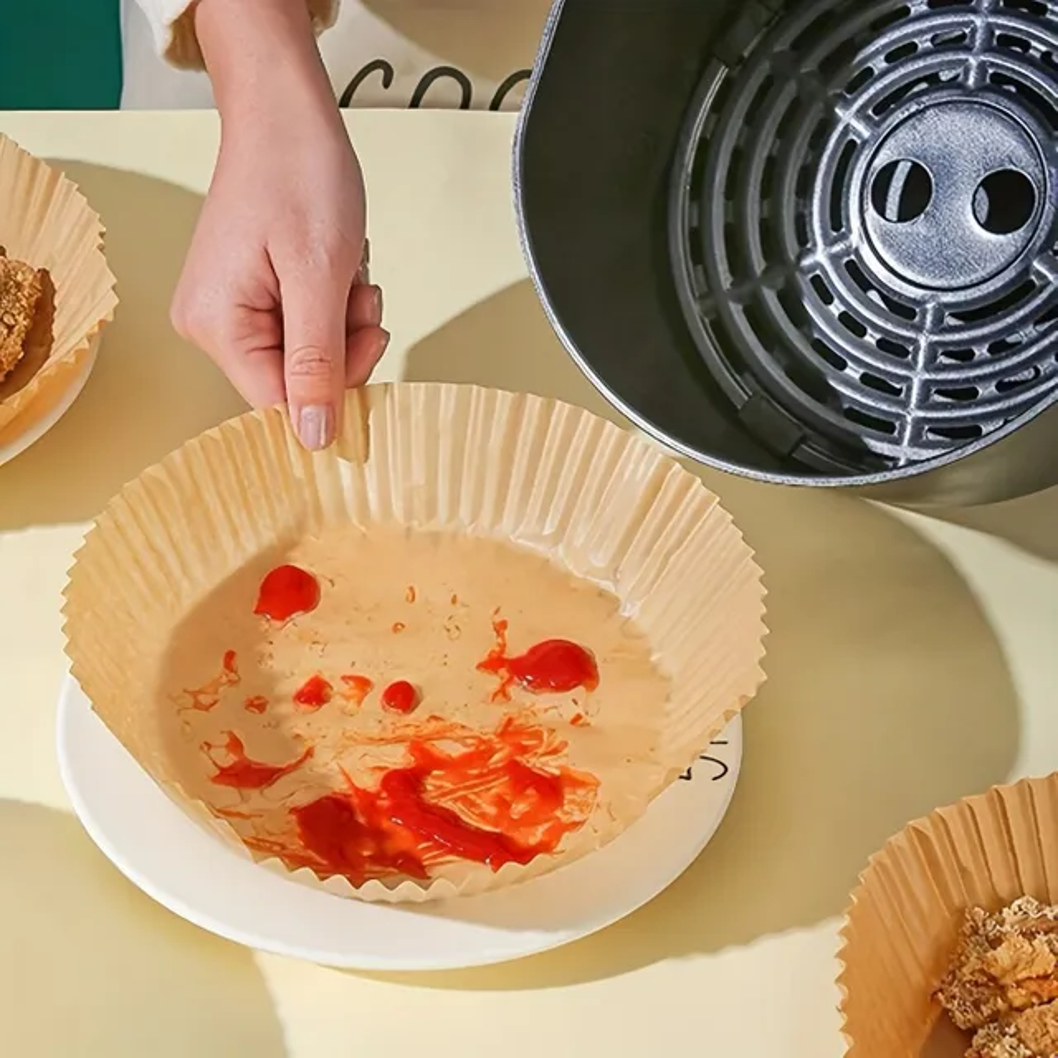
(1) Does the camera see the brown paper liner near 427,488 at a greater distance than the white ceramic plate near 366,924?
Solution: Yes.
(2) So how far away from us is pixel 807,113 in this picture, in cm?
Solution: 72.4
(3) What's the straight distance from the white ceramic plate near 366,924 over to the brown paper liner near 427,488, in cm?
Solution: 16.4
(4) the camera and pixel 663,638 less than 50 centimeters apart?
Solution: No.
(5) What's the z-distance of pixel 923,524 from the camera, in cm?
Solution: 73.7
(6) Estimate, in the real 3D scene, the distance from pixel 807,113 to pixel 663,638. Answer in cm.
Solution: 18.5
